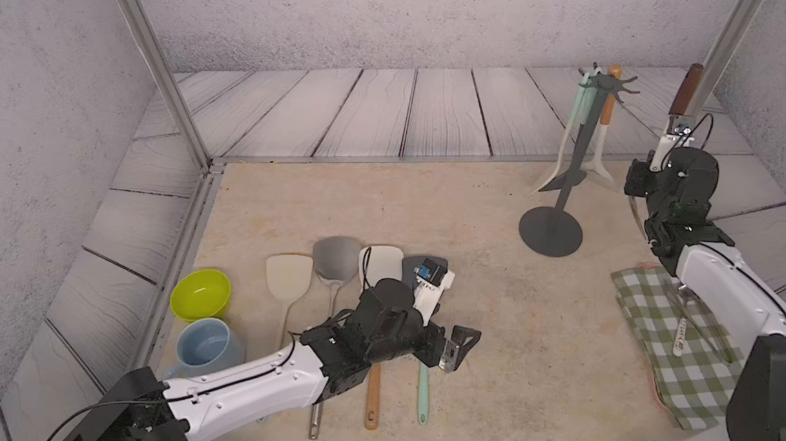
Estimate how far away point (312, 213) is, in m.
1.14
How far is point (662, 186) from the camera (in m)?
0.68
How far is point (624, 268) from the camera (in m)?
1.02
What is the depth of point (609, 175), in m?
0.98
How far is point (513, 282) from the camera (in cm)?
101.0
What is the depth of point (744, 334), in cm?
50.1
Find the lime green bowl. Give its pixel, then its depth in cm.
(201, 293), 97.8 cm
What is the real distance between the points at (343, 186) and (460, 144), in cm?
31.7
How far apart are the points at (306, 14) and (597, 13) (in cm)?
58.9
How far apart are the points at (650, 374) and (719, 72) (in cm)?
65.8
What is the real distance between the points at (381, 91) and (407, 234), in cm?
33.5
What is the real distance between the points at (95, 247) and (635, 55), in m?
1.12
